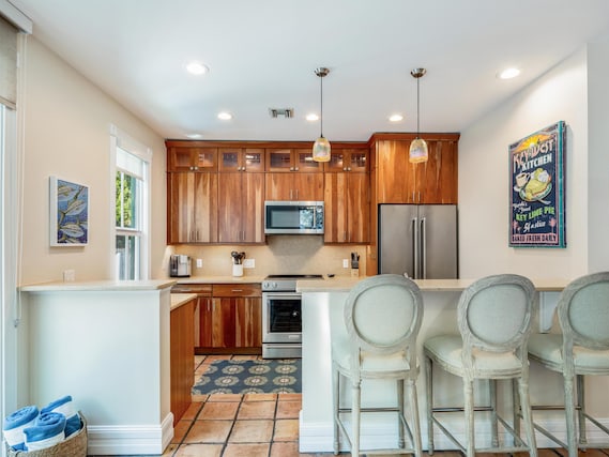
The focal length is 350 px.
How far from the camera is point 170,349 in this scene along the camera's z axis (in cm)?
232

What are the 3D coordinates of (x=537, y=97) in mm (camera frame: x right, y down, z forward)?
(1732, -969, 2549)

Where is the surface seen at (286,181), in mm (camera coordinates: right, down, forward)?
(-224, -579, 4248)

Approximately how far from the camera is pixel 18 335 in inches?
77.1

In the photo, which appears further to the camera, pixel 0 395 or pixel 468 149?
pixel 468 149

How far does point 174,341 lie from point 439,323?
178cm

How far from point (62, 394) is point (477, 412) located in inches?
100

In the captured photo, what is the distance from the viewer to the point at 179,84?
266cm

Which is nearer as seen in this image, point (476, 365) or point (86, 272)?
point (476, 365)

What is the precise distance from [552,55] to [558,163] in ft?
2.30

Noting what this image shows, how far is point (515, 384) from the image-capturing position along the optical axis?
2027mm

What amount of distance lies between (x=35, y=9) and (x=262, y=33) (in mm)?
1181

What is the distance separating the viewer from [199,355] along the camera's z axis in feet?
13.0

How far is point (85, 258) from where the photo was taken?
2.52 m

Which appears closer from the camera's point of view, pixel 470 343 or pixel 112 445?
pixel 470 343

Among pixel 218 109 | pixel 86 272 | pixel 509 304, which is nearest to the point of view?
pixel 509 304

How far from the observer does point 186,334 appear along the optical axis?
2659mm

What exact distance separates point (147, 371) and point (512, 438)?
230 cm

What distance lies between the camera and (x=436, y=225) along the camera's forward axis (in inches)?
153

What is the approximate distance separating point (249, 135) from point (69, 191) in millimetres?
2094

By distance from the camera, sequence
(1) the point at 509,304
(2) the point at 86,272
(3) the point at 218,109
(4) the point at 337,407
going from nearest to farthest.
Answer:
(1) the point at 509,304 < (4) the point at 337,407 < (2) the point at 86,272 < (3) the point at 218,109

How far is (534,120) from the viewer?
2578mm

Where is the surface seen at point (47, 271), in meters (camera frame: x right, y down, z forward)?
(-1.60, 0.27, 2.16)
